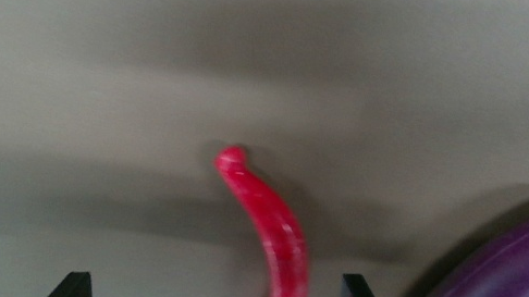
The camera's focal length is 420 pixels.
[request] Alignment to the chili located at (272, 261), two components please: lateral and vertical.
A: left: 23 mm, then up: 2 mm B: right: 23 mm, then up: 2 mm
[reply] B: right: 23 mm, then up: 2 mm
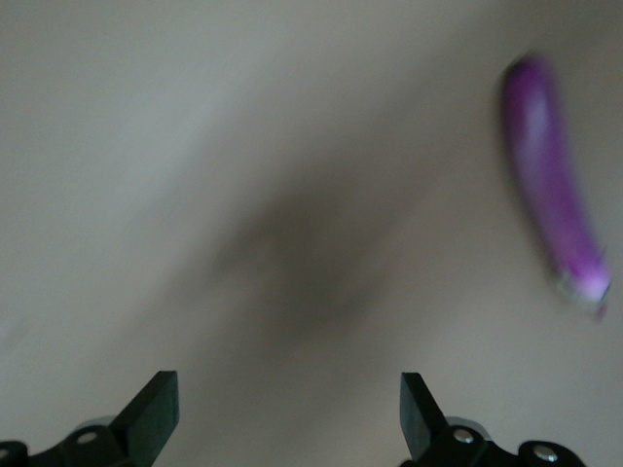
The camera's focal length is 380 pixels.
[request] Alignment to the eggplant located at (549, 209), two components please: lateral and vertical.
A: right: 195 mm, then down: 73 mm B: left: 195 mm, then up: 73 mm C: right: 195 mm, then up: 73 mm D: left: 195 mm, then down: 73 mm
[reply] C: right: 195 mm, then up: 73 mm
